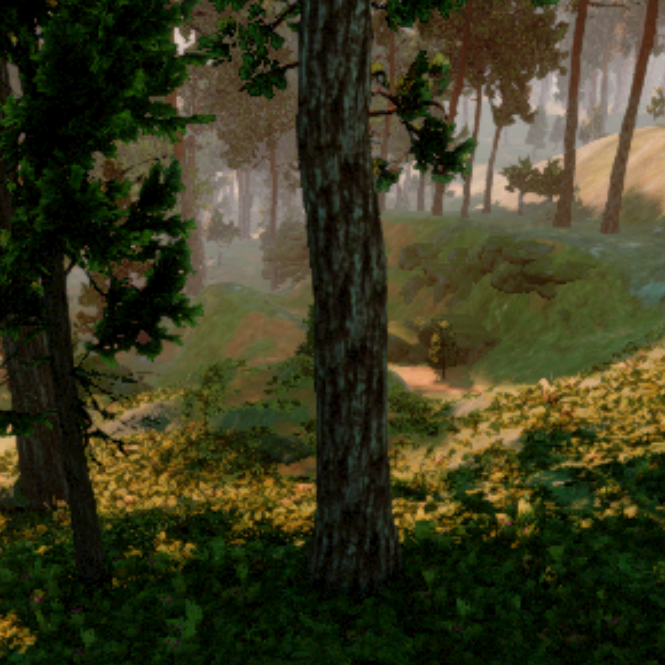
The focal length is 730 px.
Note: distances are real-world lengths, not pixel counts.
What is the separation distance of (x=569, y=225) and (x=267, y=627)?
5482 cm

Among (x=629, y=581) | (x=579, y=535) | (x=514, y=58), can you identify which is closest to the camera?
(x=629, y=581)

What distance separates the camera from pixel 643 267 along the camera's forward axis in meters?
46.7

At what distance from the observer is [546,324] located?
46.4m

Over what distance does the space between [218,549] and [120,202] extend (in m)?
53.1

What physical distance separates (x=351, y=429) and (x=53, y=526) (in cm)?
1401

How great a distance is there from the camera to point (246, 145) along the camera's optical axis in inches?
2910

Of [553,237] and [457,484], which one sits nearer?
[457,484]

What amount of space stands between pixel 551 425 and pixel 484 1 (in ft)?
146

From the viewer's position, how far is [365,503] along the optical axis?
30.9ft

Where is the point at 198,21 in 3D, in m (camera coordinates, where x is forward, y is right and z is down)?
(78.56, -14.32, -31.76)

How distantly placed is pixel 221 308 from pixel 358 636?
1992 inches

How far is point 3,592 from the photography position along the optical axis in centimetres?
1145

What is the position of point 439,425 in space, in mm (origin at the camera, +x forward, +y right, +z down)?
(25478, 3543, 3306)

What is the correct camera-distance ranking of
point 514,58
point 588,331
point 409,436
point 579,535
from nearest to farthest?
point 579,535 < point 409,436 < point 588,331 < point 514,58

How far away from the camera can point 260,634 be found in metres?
8.38

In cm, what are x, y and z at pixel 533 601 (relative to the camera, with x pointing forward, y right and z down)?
(888, 239, 329)

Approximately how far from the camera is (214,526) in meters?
13.6

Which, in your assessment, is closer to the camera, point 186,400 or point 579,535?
point 579,535

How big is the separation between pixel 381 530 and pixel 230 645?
2.47 m

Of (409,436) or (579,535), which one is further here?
(409,436)

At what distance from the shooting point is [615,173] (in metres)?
54.6

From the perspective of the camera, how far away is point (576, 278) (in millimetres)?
46707
